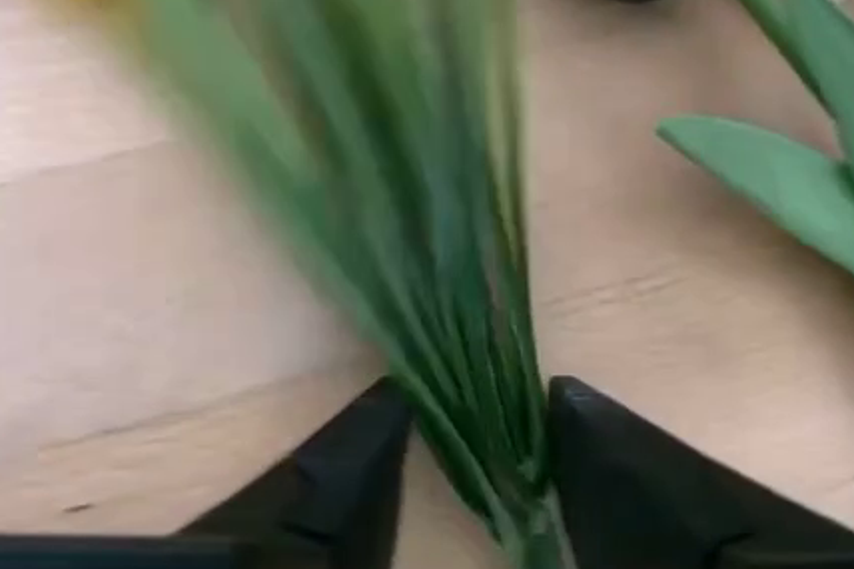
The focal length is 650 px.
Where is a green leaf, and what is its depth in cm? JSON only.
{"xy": [777, 172], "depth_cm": 10.4}
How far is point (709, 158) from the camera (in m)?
0.10
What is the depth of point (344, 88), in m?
0.11
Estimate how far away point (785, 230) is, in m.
0.12
